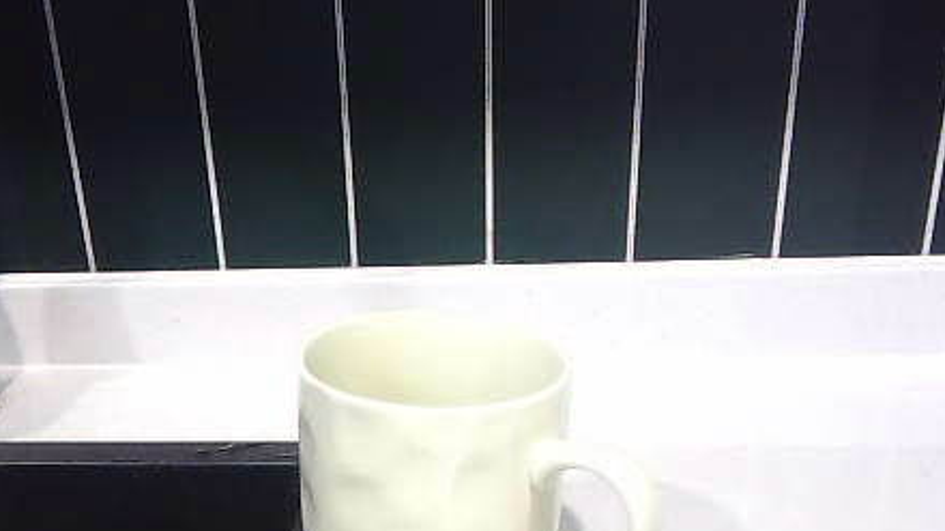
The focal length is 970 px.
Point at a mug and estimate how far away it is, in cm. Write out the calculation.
Position in the image: (434, 484)
Opposite edges: (301, 488), (653, 488)
Apparent span = 653 − 301 = 352 px
Actual span ≈ 11.1 cm
Depth = focal length × actual span / apparent span = 970 × 11.1 / 352 = 30.6 cm
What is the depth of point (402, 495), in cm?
29.0
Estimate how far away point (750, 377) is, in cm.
53.1
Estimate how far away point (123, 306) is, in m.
0.57
